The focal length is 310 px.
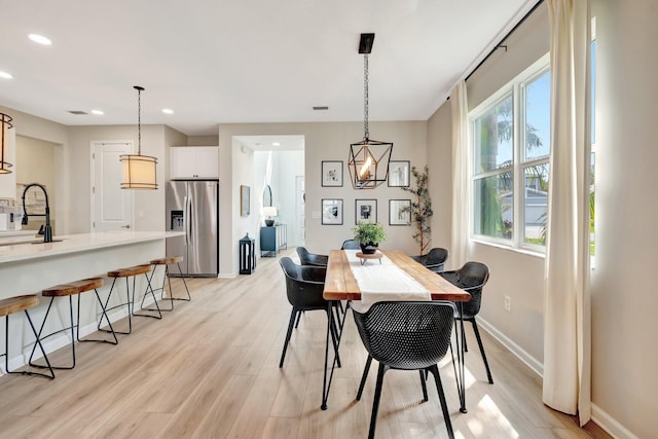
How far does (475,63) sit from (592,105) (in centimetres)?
169

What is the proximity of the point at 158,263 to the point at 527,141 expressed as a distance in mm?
4133

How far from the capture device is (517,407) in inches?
77.2

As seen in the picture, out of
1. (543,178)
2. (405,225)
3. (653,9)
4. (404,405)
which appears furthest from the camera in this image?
(405,225)

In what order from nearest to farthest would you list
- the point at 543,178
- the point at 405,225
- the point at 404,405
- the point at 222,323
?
the point at 404,405 → the point at 543,178 → the point at 222,323 → the point at 405,225

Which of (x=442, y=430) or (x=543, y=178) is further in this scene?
(x=543, y=178)

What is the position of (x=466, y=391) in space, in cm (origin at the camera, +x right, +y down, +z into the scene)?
(94, 117, 215)

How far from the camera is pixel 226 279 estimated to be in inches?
221

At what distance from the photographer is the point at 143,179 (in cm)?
381

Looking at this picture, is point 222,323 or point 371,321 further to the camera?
point 222,323

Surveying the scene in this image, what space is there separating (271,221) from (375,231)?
5.58 meters

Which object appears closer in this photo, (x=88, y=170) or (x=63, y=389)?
(x=63, y=389)

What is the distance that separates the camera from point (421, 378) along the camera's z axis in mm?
2088

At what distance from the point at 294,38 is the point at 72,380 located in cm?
326

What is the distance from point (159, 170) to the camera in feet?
18.5

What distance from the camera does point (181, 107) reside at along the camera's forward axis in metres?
4.75

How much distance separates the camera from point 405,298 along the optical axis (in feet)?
5.89

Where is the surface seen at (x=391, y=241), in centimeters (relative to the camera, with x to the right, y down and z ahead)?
(108, 37, 546)

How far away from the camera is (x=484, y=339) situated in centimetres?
306

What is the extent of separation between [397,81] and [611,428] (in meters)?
3.55

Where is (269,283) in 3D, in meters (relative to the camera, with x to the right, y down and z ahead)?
(-1.00, 1.08, 5.33)

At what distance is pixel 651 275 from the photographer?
147 centimetres

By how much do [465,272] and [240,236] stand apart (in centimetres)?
448
